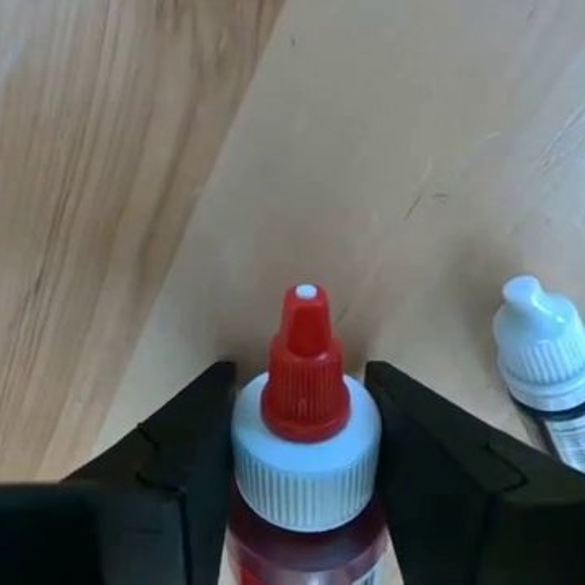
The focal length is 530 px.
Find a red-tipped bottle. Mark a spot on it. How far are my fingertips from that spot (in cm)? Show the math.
Where the fingertips would meet: at (305, 389), depth ≈ 11.0 cm
Red-tipped bottle: at (303, 426), depth ≈ 8.3 cm
Ahead = object depth − fingertip depth = 8.3 − 11.0 = -2.7 cm
Right of the fingertips ≈ -0.3 cm
Down from the fingertips ≈ 0.1 cm
Total distance = √(ahead² + right² + down²) = √((-2.7)² + (-0.3)² + 0.1²) = 2.7 cm
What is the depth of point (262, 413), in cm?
8.7
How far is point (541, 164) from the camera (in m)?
0.09
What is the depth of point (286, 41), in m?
0.07
